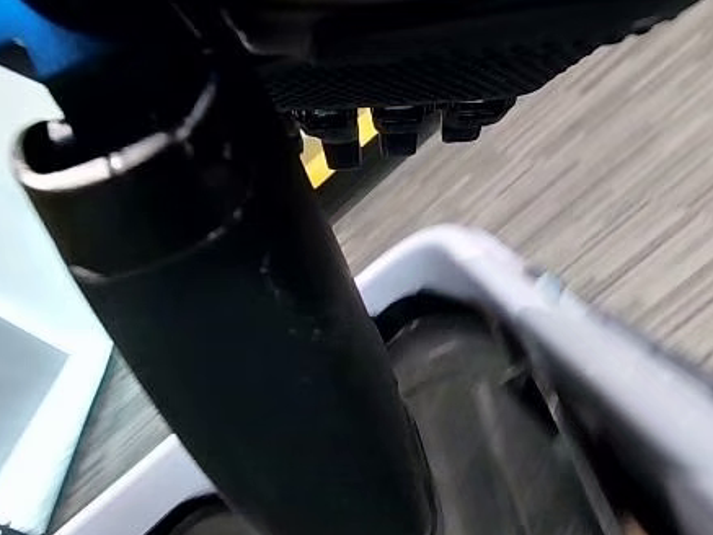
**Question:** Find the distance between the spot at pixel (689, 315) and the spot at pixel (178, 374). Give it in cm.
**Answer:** ~82.6 cm

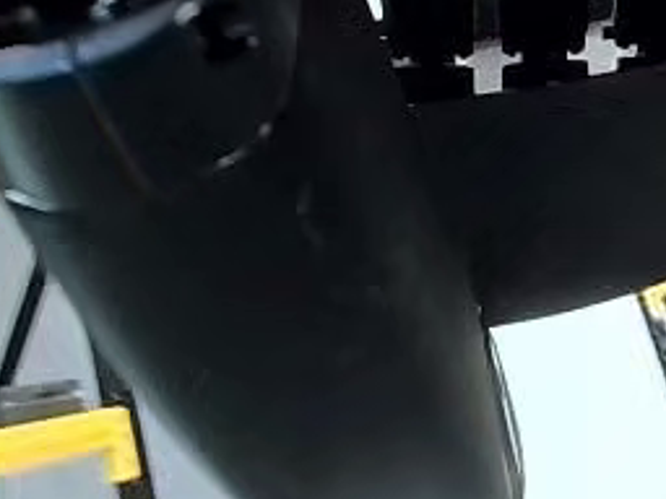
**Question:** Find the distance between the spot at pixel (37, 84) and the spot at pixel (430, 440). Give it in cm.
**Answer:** ~5.9 cm

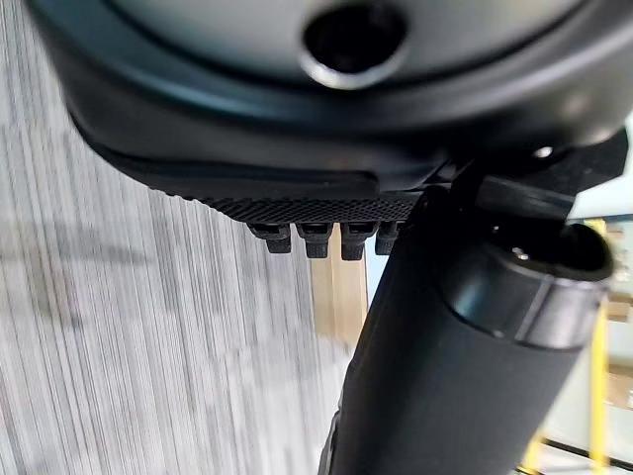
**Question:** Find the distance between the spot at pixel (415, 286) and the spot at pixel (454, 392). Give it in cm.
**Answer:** ~2.3 cm

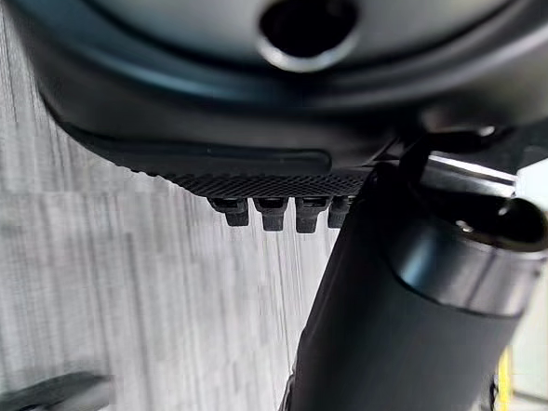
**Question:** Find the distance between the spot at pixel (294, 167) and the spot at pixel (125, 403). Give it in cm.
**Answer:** ~77.9 cm

